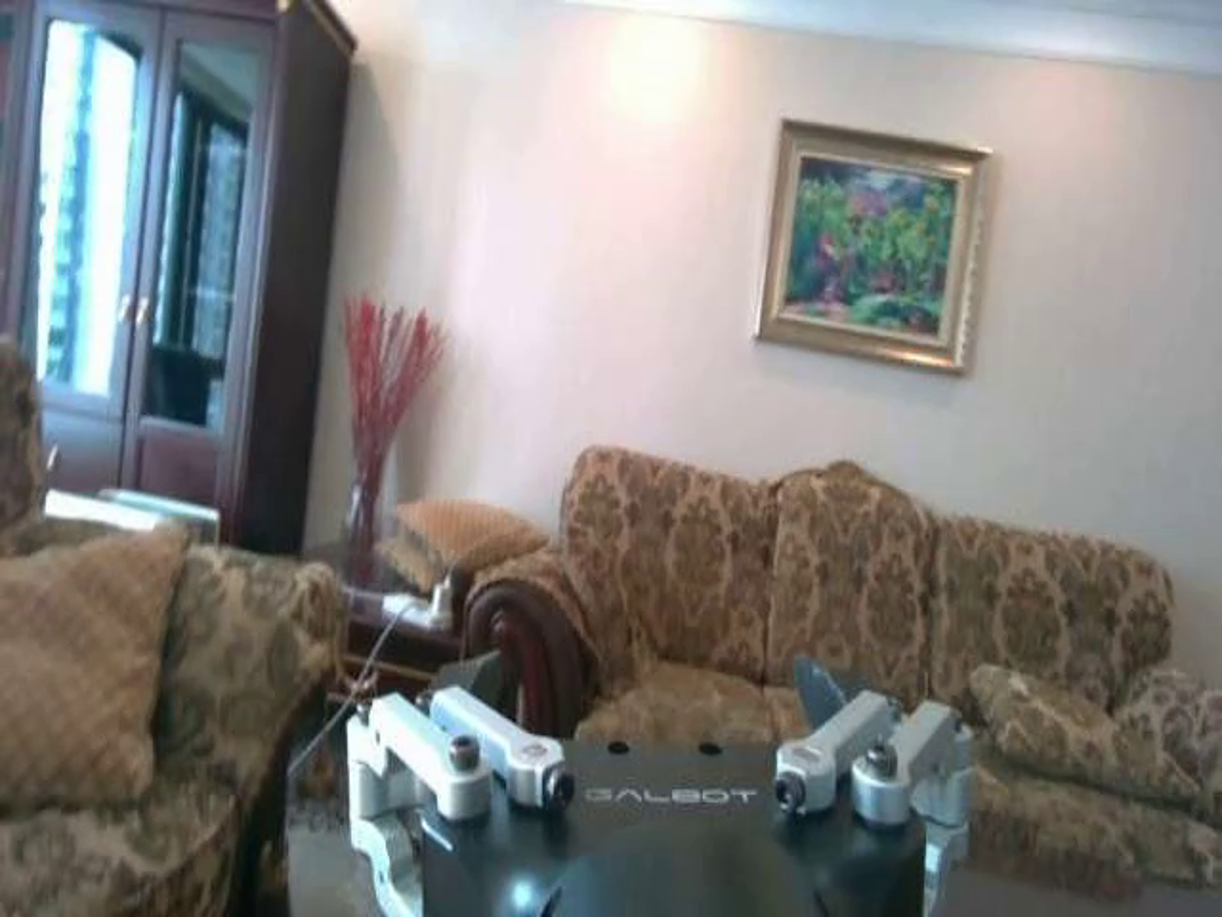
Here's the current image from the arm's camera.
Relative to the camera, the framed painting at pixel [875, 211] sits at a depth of 2.38 m.
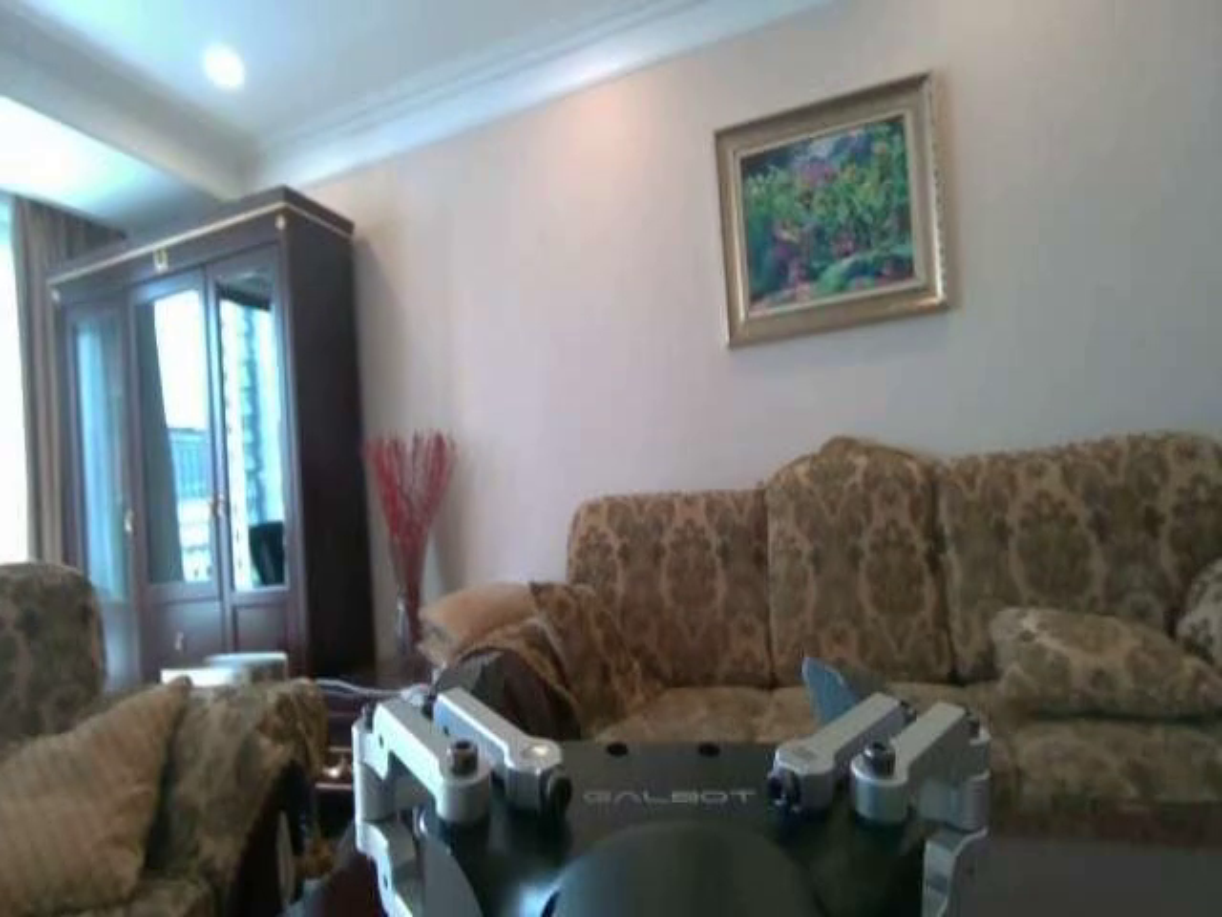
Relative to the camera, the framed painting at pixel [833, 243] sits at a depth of 2.33 m.
